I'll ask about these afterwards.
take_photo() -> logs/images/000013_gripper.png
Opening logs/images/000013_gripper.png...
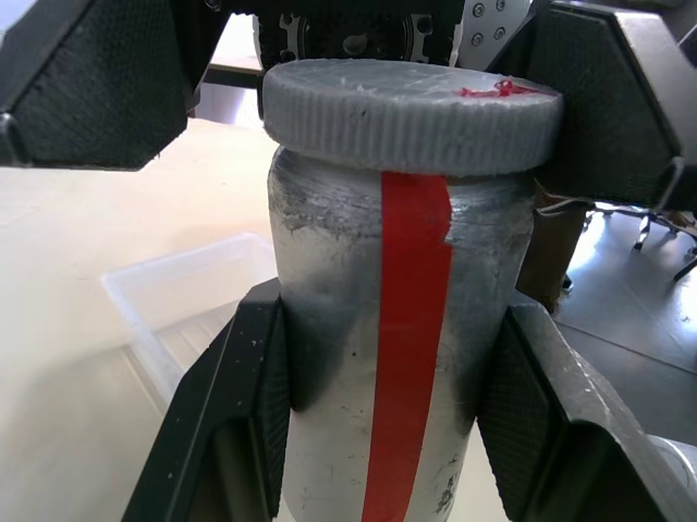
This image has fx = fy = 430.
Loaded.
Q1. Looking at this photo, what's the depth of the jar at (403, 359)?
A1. 6.8 cm

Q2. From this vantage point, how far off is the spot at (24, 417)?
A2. 19.5 cm

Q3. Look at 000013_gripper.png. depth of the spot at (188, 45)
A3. 8.5 cm

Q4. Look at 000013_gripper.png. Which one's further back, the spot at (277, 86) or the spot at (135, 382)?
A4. The spot at (135, 382)

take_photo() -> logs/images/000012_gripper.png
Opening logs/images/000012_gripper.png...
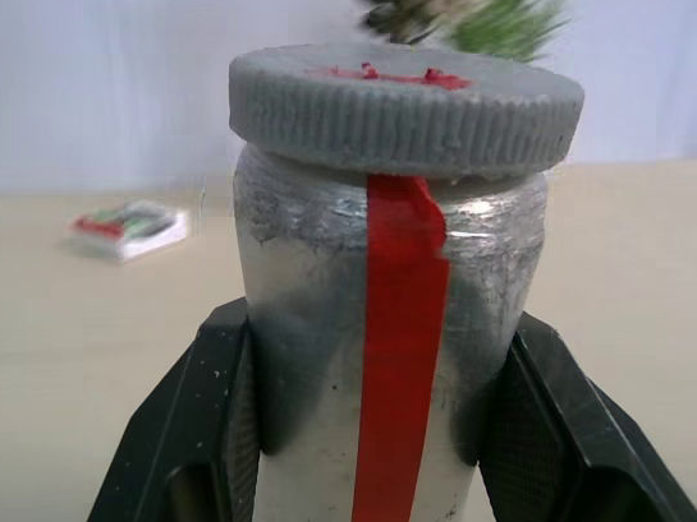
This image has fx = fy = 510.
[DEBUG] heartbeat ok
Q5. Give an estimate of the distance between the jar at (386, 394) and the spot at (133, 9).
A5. 61.9 cm

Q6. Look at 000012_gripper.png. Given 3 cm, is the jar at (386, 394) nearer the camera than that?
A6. Nope

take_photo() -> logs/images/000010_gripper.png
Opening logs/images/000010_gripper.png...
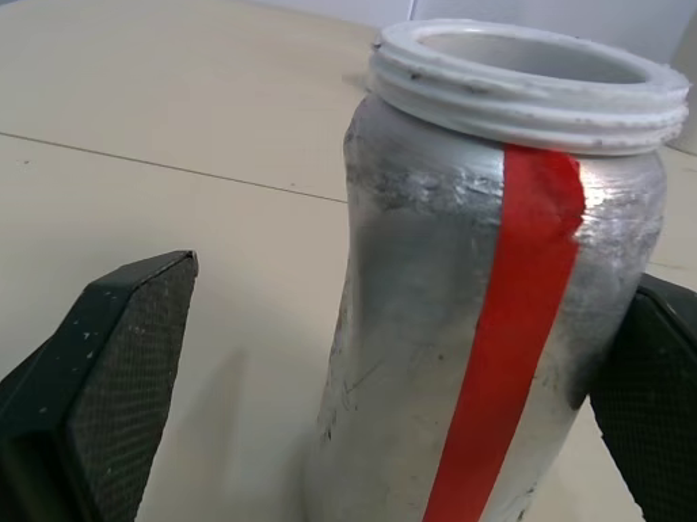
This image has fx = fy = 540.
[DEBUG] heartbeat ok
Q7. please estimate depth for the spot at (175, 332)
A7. 8.8 cm

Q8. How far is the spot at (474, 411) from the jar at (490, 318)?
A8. 1.4 cm

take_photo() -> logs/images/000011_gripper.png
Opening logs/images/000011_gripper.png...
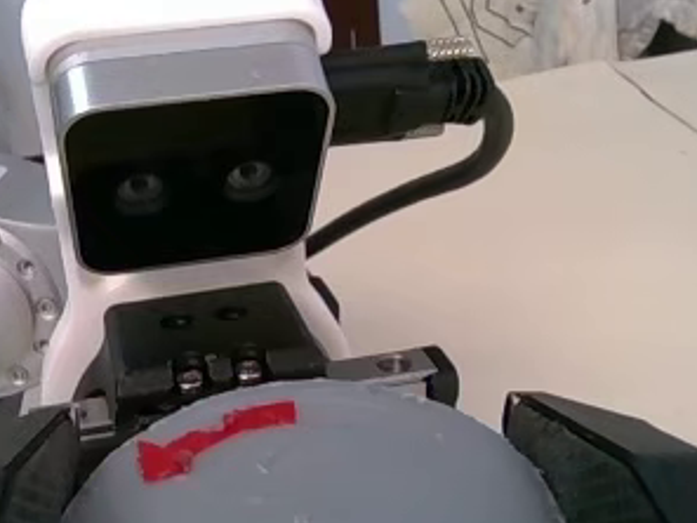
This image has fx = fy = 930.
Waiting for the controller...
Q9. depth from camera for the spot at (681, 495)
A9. 7.5 cm

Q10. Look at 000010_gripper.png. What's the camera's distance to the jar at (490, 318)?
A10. 6.6 cm

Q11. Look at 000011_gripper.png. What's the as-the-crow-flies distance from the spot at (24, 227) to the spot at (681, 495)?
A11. 19.0 cm

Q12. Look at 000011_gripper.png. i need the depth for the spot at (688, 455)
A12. 8.0 cm

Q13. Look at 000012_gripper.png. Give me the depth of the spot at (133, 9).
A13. 55.2 cm

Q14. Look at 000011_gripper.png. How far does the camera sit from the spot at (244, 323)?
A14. 16.3 cm

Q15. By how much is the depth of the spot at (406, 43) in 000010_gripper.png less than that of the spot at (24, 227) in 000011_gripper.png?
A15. 16.4 cm

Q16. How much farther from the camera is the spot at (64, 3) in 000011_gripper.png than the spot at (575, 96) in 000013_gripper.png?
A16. 6.9 cm

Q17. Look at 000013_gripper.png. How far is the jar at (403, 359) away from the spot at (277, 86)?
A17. 4.5 cm

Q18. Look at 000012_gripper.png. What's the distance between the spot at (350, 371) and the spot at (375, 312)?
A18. 0.9 cm

